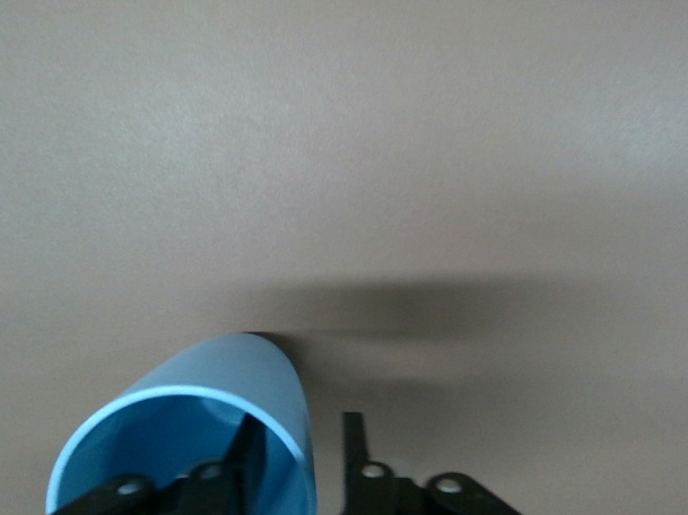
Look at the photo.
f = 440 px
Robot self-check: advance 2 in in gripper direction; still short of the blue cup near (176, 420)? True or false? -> false
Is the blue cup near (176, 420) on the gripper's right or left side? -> left
